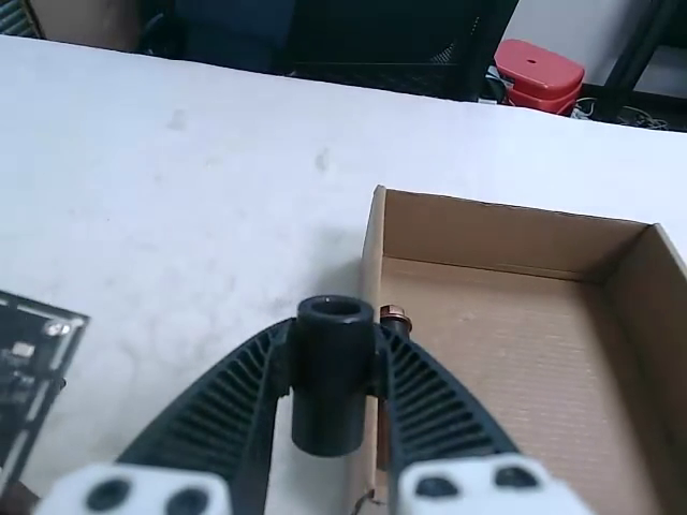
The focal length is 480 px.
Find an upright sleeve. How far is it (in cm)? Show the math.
Position in the image: (331, 376)
Endpoints: (289, 376), (373, 376)
Size in pixels = 373 - 289 = 84 px
Physical size ~ 2.1 cm
Depth = focal length * physical size / size in pixels = 480 * 2.1 / 84 = 12.0 cm
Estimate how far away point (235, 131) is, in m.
0.350
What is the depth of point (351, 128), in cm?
37.3
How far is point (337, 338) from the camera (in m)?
0.115
